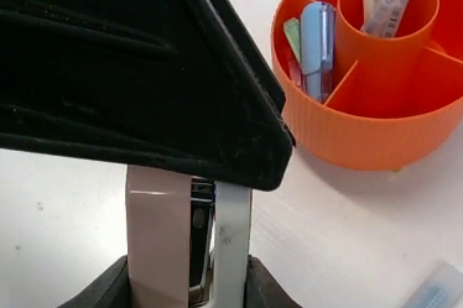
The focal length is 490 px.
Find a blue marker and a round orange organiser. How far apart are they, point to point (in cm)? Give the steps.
Blue marker: pixel (318, 12), depth ~ 33.3 cm
Round orange organiser: pixel (404, 92), depth ~ 33.9 cm
Gap across the image ~ 8.1 cm
Depth gap = 33.9 - 33.3 = 0.6 cm
Total distance = sqrt(gap across the image**2 + depth gap**2) = sqrt(8.1**2 + 0.6**2) = 8.1 cm
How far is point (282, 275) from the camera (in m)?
0.367
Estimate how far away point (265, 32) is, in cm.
45.8
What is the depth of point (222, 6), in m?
0.096
